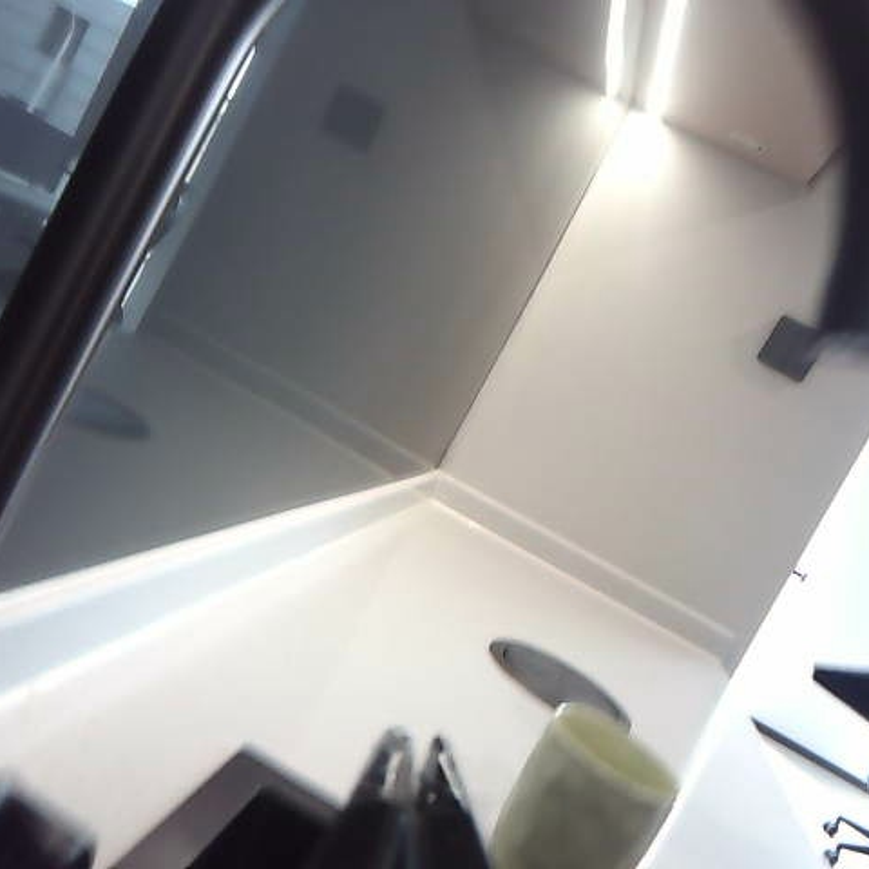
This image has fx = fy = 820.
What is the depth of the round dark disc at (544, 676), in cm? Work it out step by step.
Physical size ≈ 16.9 cm
Edges: (489, 645), (631, 725)
Size in pixels = sqrt((631 - 489)^2 + (725 - 645)^2) = 163 px
Depth = focal length * physical size / size in pixels = 820 * 16.9 / 163 = 85.0 cm
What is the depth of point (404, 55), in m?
0.57
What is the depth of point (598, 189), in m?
1.39
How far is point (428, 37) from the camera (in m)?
0.59
